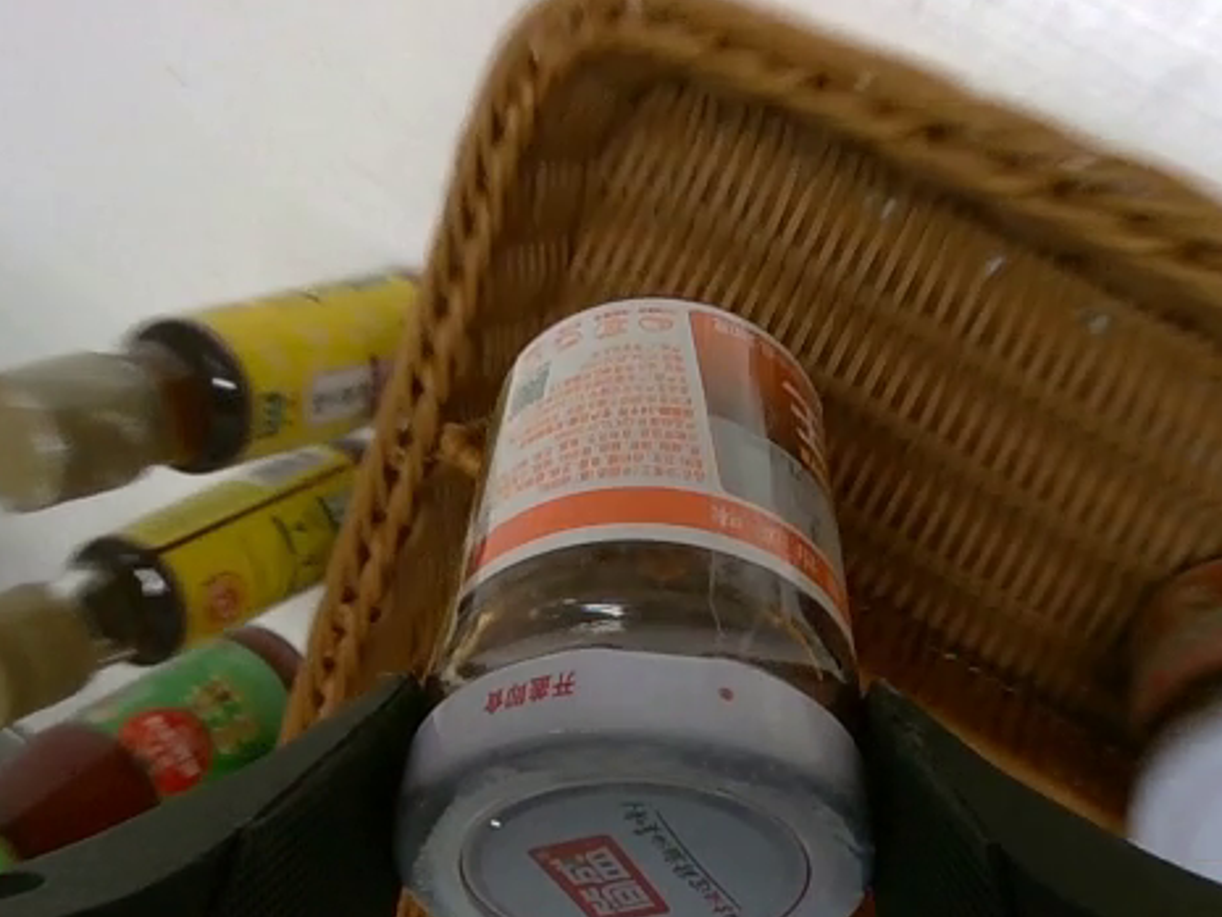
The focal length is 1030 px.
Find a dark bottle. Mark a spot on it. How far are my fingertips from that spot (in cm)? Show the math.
Where the fingertips would meet: at (642, 695), depth ≈ 14.9 cm
Dark bottle: at (222, 387), depth ≈ 23.3 cm
Ahead = object depth - fingertip depth = 23.3 - 14.9 = 8.4 cm
Right of the fingertips ≈ -9.9 cm
Down from the fingertips ≈ -6.1 cm
Distance = √(ahead² + right² + down²) = √(8.4² + (-9.9)² + (-6.1)²) = 14.3 cm
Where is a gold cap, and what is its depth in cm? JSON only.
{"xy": [11, 655], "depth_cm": 22.6}
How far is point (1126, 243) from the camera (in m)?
0.208
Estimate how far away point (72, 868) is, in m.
0.080
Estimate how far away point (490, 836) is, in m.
0.120
